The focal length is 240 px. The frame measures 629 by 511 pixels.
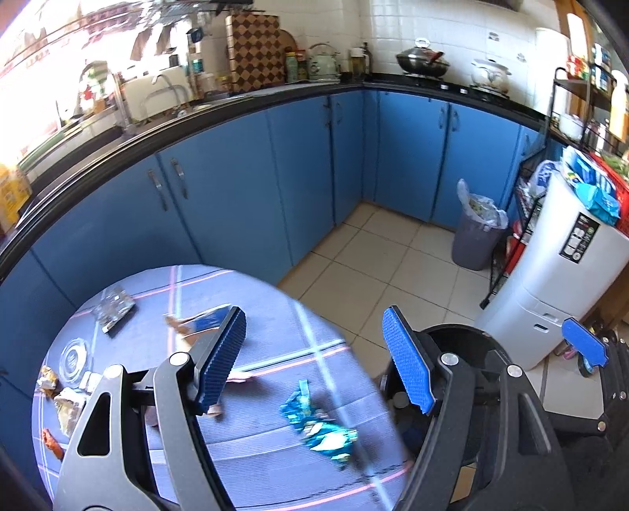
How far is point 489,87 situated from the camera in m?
0.79

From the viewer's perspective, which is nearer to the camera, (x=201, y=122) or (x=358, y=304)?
(x=201, y=122)

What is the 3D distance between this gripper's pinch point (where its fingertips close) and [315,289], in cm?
94.3

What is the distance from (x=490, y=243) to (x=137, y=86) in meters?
1.64

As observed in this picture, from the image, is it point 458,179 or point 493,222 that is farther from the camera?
point 458,179

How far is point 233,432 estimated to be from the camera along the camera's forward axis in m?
0.18

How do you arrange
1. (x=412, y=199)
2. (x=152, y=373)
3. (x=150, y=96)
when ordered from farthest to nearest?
(x=412, y=199) → (x=150, y=96) → (x=152, y=373)

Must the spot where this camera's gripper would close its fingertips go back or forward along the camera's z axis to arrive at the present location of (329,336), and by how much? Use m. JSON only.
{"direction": "forward", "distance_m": 0.123}

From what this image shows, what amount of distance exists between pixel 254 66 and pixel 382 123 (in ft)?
2.37

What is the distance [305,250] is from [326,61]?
1113 millimetres

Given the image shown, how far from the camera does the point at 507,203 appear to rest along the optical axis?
906mm

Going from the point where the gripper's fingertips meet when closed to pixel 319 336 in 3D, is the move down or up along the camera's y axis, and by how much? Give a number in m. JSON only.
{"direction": "down", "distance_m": 0.057}

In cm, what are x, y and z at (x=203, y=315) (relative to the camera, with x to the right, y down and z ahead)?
(-12.7, 7.1, 25.2)

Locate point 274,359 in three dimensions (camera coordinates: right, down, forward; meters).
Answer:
(-0.041, 0.113, 0.237)

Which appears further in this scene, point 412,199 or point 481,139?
point 412,199

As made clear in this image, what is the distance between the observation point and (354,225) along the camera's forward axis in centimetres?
138.8

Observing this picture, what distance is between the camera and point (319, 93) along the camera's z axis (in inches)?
31.80

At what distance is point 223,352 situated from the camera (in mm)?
86

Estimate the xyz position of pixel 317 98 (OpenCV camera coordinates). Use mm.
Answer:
(14, -599, 803)

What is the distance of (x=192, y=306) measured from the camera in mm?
293

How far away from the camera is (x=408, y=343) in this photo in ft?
0.28

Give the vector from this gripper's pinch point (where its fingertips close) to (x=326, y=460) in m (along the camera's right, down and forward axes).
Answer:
(0.012, 0.150, 0.025)

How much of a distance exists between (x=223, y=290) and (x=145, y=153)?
382 mm

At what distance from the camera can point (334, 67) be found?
44.14 inches

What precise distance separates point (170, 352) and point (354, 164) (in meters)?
1.23

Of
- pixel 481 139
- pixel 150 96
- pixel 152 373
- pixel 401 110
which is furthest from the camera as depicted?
pixel 401 110

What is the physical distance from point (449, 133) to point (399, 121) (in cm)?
26.5
